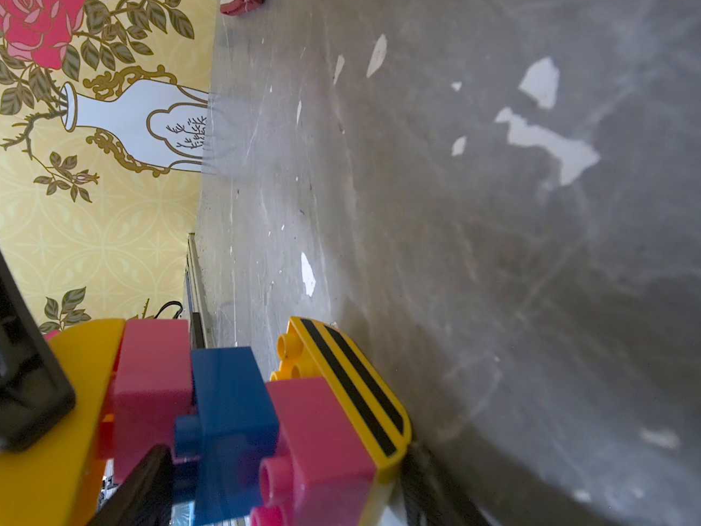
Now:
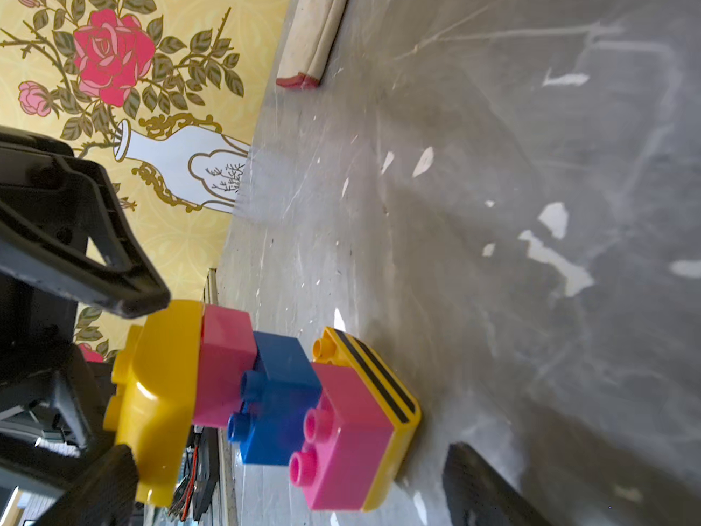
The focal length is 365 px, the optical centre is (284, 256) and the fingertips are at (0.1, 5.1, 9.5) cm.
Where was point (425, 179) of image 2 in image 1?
[380, 77]
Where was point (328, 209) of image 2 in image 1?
[284, 143]
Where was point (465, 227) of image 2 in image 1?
[430, 124]
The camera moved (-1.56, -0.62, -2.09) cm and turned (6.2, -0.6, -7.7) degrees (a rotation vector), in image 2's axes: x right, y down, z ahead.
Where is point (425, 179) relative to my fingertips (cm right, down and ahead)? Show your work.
In image 1: (380, 77)
Lens distortion: small, but non-square pixels can throw off triangulation
Depth by eye ≈ 12.4 cm
Right of the camera ≈ 4.8 cm
Down from the camera ≈ -2.4 cm
From the fingertips = (right, down, depth) - fingertips = (4.8, -2.4, 12.4) - (0.1, 5.1, 9.5) = (4.7, -7.5, 2.9) cm
Between the fingers? no
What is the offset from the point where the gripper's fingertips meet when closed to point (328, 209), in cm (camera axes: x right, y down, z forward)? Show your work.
In image 1: (284, 143)
Lens distortion: small
Without the rotation = (284, 143) rotated by (-6.2, 0.6, 7.7) degrees = (300, 186)
Parallax in x = 300 - 328 = -28 px
Pixels from centre = 300 - 284 = 16 px
Depth = (focal length * move right - pixels from centre * move ahead) / parallax = (365 * (-1.56) - 16 * (-2.09)) / (-28) = (-569.4 - (-33.44)) / (-28) = -535.96 / (-28) = 19.1 cm
Right of the camera ≈ 2.3 cm
Down from the camera ≈ -2.3 cm
From the fingertips = (right, down, depth) - fingertips = (2.3, -2.3, 19.1) - (0.1, 5.1, 9.5) = (2.2, -7.4, 9.6) cm
Between the fingers? no
